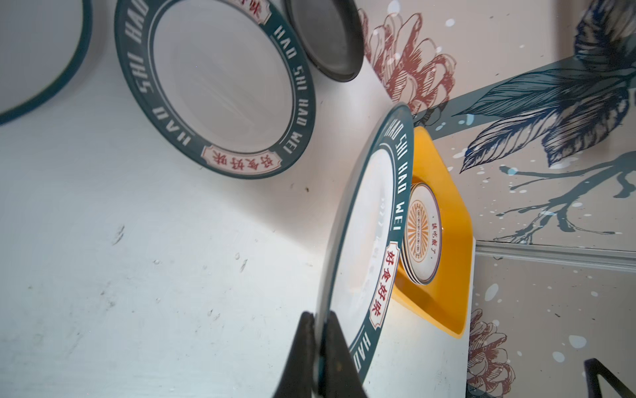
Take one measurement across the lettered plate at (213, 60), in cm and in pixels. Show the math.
Actual size ≈ 17.6 cm
Edges: (130, 89), (313, 89)
Apparent size = 313 - 130 = 183 px
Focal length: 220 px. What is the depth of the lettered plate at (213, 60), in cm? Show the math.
Depth = focal length * actual size / apparent size = 220 * 17.6 / 183 = 21.2 cm
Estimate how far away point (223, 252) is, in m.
0.205
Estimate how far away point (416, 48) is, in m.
0.368
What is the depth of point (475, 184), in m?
0.602
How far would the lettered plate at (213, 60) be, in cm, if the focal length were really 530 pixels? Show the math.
Depth = focal length * actual size / apparent size = 530 * 17.6 / 183 = 51.0 cm
